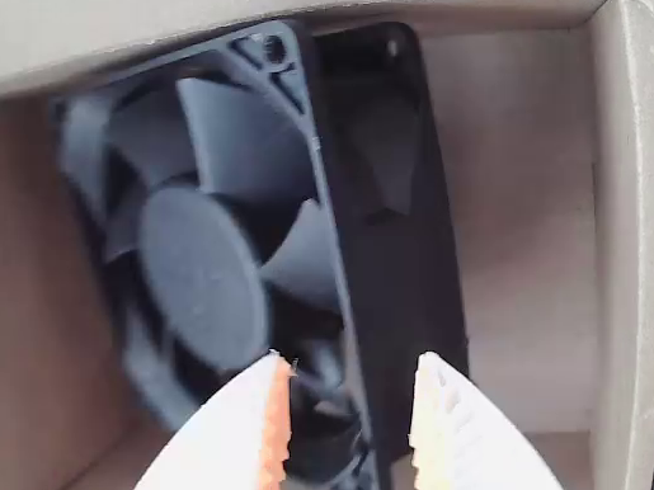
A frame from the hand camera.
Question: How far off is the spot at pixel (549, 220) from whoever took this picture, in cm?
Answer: It's roughly 19 cm from the lens.

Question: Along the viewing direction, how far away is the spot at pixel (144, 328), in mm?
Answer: Looks like 178 mm.

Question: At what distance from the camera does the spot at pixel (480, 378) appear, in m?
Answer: It's about 0.21 m away.

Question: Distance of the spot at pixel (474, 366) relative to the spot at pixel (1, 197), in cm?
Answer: They're about 15 cm apart.

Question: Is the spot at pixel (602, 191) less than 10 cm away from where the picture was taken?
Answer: No

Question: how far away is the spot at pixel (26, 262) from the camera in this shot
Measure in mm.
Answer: Depth: 188 mm.

